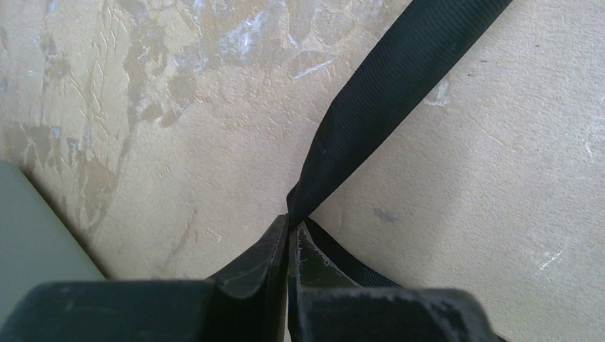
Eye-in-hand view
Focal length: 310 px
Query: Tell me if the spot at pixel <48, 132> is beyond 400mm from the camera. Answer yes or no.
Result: No
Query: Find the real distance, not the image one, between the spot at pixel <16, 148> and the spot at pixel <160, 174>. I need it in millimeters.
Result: 123mm
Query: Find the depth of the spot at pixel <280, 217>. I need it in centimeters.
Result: 13.7cm
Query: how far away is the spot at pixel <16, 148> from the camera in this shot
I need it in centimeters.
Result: 21.0cm
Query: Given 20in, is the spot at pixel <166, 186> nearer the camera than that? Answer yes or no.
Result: Yes
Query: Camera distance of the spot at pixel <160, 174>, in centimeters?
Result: 17.5cm
